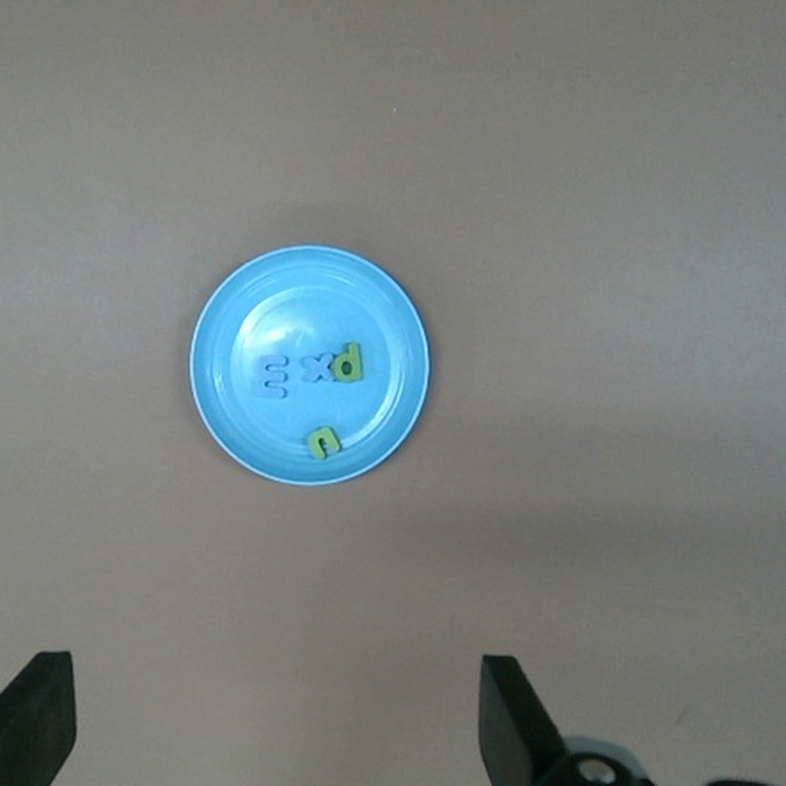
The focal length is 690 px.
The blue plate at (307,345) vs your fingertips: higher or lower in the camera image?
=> higher
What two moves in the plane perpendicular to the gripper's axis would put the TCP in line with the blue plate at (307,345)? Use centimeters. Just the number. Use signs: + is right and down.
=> [-0.1, -10.0]
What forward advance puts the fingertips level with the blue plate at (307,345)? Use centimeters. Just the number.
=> 43.4
